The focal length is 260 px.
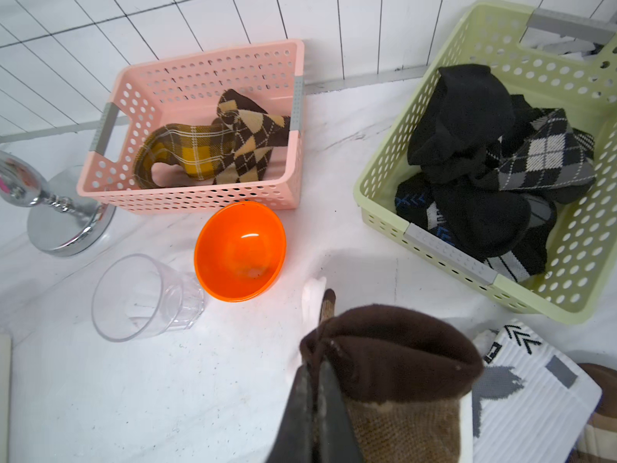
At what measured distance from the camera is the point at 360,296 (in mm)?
309

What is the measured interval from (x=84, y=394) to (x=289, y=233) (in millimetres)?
328

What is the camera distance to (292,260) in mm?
341

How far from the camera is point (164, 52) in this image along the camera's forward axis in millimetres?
411

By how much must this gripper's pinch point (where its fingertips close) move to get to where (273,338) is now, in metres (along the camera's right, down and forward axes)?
(-0.045, 0.070, 0.219)

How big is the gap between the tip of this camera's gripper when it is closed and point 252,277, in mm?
245

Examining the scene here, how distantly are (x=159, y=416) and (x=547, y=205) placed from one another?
48.8 centimetres

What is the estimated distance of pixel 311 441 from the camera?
6.3cm

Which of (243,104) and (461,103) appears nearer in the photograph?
(461,103)

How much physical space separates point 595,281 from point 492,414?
129 millimetres

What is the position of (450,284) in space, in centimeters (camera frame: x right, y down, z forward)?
(16.3, 5.7, 29.3)

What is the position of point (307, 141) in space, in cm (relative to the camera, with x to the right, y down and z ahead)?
(-0.1, -13.0, 40.0)

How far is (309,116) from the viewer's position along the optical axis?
0.41m

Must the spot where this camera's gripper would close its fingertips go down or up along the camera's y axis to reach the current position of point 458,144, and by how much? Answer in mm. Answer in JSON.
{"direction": "up", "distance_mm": 132}

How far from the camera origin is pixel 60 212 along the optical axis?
1.378 feet

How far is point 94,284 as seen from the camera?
395 mm

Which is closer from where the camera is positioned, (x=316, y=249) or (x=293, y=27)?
(x=316, y=249)

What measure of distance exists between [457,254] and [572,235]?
13.9cm

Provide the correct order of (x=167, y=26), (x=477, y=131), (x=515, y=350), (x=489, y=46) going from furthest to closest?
(x=167, y=26)
(x=489, y=46)
(x=477, y=131)
(x=515, y=350)

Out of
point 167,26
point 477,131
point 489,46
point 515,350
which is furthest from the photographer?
point 167,26

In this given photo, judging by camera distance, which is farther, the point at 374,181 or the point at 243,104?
the point at 243,104

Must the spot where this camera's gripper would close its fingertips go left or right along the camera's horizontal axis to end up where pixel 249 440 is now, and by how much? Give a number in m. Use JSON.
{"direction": "left", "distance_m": 0.067}

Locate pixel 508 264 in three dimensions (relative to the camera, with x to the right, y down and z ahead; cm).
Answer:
(21.2, 3.2, 26.8)

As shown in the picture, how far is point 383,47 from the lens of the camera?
0.39 m

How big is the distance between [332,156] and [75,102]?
507 mm

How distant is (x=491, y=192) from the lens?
0.865 ft
